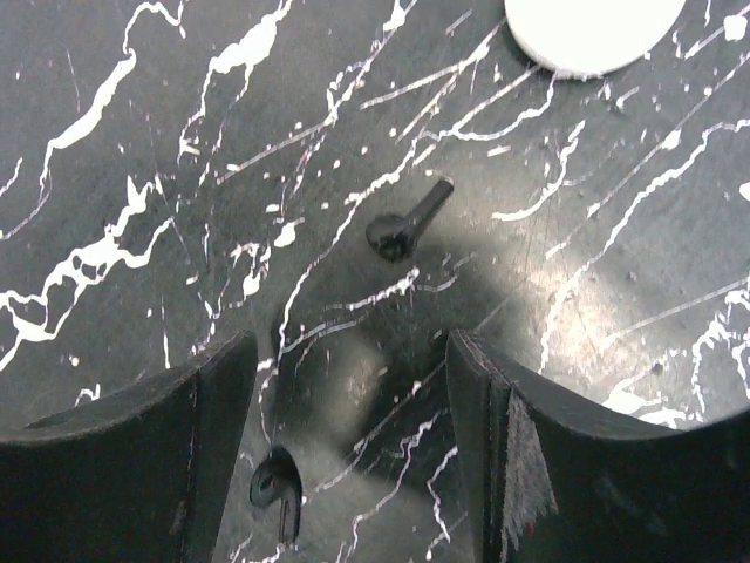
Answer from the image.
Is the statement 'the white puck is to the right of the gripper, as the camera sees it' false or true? true
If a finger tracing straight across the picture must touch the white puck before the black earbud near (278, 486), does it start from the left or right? right
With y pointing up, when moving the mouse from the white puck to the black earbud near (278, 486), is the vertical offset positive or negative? negative
